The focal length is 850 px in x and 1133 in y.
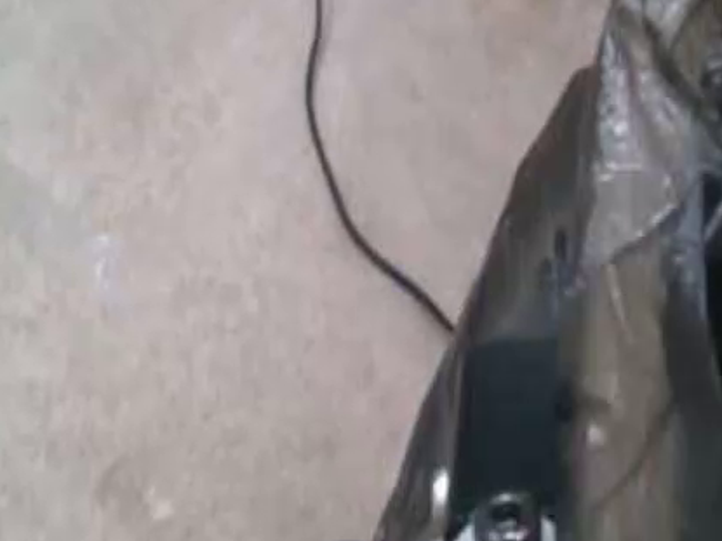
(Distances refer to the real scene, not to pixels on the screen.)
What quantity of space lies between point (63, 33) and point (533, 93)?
592 millimetres

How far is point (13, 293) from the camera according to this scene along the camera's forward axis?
867 millimetres

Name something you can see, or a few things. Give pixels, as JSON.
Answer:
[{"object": "dark liner", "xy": [656, 227]}, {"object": "black cable", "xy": [312, 91]}]

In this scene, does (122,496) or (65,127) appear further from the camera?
(65,127)

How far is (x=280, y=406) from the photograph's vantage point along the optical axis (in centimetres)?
70.3

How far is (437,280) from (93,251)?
34.6cm

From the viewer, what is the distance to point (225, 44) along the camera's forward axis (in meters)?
0.994

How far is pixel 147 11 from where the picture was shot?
1.077 meters

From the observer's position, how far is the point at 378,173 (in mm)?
817

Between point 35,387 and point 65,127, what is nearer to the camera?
point 35,387

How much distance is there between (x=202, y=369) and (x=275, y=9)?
388 mm

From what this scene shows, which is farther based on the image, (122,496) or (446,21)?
(446,21)

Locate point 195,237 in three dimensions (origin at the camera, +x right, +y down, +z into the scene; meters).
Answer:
(-0.149, -0.024, 0.839)

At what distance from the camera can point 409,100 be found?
858mm

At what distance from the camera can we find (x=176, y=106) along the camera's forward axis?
957 millimetres

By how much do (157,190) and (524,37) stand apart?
1.259ft

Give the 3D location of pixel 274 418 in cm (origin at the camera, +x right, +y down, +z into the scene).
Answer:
(-6.5, 8.7, 69.9)

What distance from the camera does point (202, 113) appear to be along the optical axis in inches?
36.91
